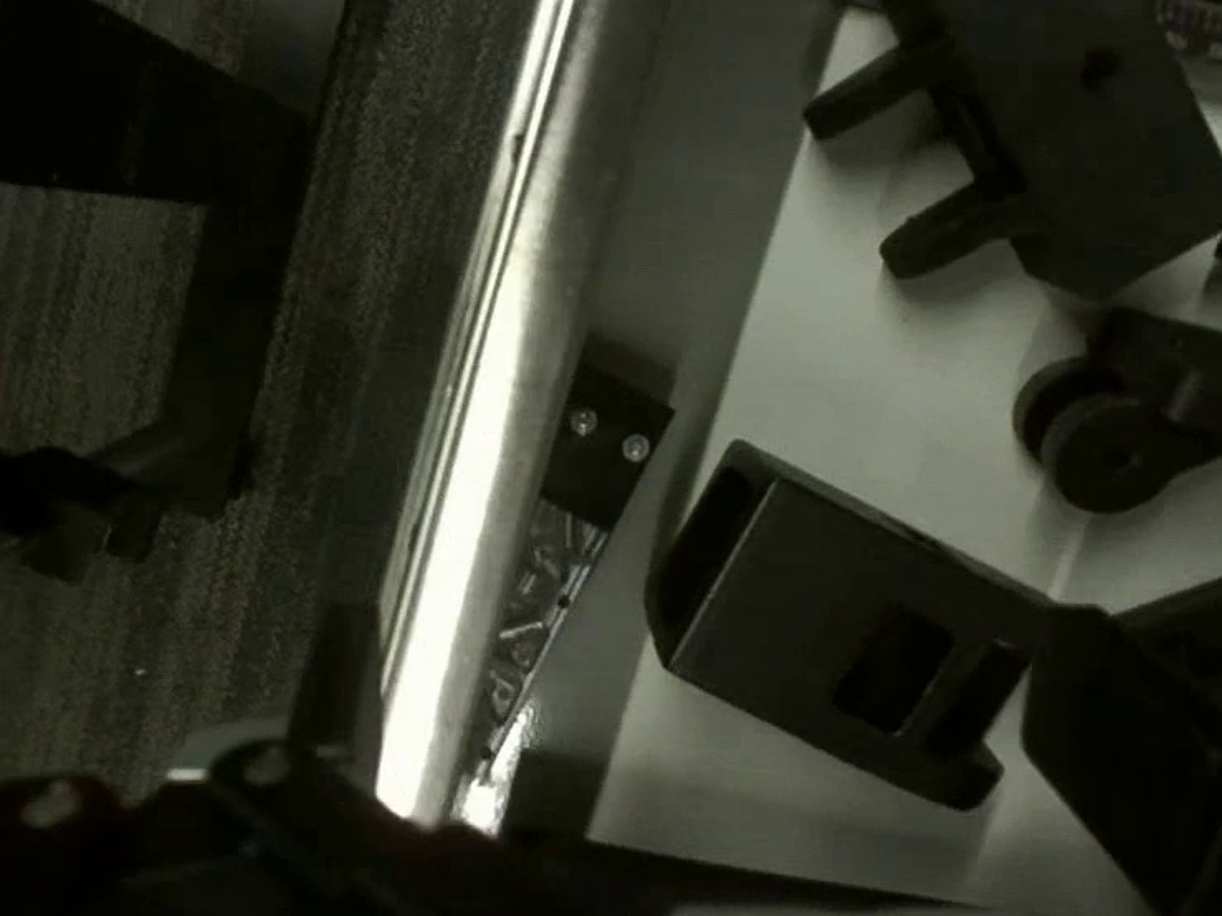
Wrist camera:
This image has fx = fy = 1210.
- will need to grip the black block at (832, 622), how wide is it
(A) 4.6 centimetres (B) 7.7 centimetres (C) 13.1 centimetres (D) 2.7 centimetres
- (A) 4.6 centimetres
- I need the length of the black block at (832, 622).
(A) 3.5 centimetres (B) 7.1 centimetres
- (B) 7.1 centimetres
